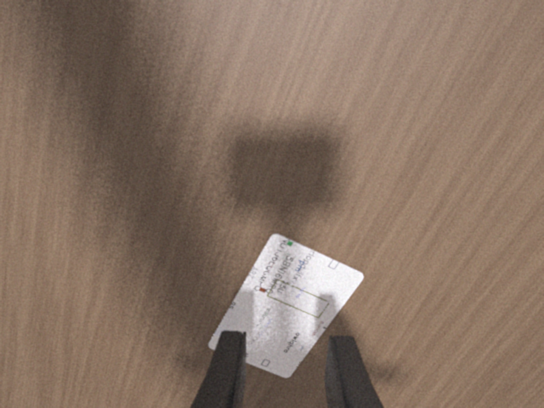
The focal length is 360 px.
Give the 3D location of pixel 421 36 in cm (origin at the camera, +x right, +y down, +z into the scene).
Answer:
(5.9, -6.6, 14.4)

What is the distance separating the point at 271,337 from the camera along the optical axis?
0.684 feet

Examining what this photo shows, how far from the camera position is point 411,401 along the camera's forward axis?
0.746 ft

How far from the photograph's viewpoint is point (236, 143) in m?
0.16

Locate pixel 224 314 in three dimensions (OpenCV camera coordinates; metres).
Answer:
(-0.026, 0.062, 0.204)

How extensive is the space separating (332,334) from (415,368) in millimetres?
56

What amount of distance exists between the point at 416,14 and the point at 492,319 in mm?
162

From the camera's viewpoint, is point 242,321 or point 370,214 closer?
point 370,214

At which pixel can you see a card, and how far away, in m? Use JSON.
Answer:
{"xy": [287, 303], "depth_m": 0.198}

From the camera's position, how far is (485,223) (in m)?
0.18

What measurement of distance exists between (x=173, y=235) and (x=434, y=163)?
5.11 inches

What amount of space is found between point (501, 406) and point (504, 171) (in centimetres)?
15.9

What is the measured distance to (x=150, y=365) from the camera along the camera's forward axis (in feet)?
0.73

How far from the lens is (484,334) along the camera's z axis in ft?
0.67

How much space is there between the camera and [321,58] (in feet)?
0.49

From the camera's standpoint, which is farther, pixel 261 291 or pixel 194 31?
pixel 261 291

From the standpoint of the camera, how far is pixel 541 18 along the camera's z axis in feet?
0.46
